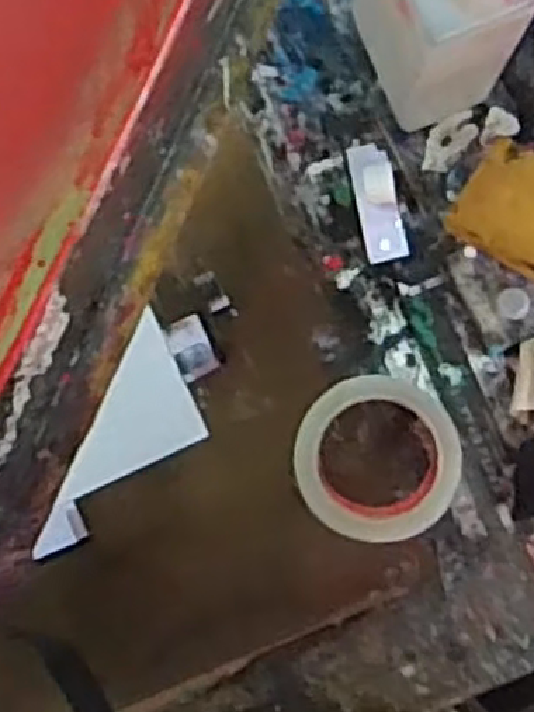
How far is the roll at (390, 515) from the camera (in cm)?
65.4
